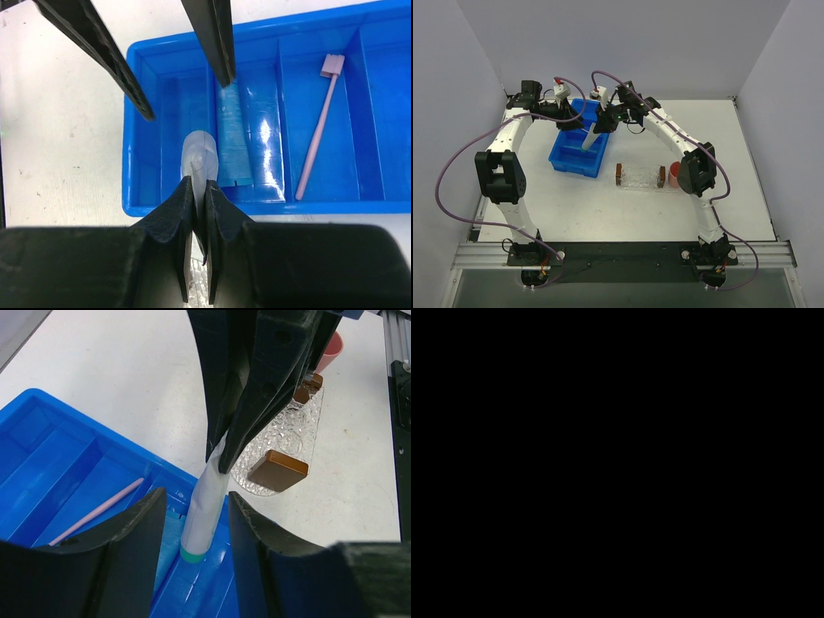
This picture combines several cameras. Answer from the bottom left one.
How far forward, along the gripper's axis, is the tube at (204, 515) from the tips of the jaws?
2.1cm
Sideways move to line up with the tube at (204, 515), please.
0.5cm to the right
